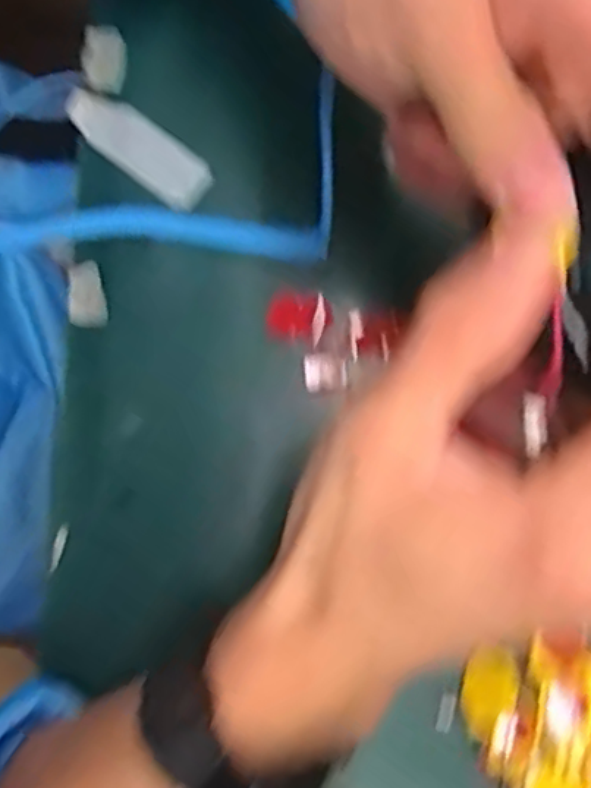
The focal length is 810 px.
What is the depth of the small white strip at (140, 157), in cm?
32.4
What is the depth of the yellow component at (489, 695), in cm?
29.0
